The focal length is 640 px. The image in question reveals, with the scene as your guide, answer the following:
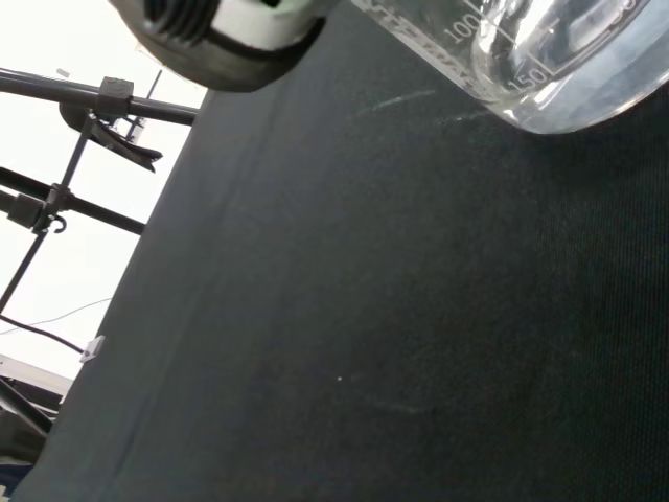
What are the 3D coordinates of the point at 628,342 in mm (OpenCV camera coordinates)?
(49, 15, 109)

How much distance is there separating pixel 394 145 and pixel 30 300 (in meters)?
2.948

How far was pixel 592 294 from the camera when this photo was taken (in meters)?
0.120

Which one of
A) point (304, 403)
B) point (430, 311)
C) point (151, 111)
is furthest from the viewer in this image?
point (151, 111)

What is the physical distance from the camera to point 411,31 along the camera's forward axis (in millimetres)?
134

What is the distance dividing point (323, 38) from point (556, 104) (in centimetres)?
25.3

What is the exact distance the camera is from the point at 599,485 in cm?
10.2

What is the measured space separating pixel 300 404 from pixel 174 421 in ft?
0.364

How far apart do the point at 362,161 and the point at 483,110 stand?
6.6cm

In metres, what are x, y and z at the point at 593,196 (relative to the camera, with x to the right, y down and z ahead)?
(0.052, -0.011, 0.131)

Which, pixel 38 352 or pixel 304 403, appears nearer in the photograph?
pixel 304 403

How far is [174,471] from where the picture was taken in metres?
0.256

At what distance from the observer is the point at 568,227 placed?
0.436ft

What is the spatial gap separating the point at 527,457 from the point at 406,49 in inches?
7.09

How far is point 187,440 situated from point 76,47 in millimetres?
3774

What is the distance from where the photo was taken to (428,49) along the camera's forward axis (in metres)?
0.138

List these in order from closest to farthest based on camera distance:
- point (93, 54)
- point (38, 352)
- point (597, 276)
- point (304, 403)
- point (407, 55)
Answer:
point (597, 276)
point (304, 403)
point (407, 55)
point (38, 352)
point (93, 54)

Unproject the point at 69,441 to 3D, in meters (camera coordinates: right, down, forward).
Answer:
(-0.184, 0.131, 0.444)

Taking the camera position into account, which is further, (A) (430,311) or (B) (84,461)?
(B) (84,461)

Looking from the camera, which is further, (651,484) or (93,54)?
(93,54)

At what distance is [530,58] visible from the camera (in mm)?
131

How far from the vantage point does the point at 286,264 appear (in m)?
0.256

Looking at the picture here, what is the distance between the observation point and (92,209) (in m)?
0.861
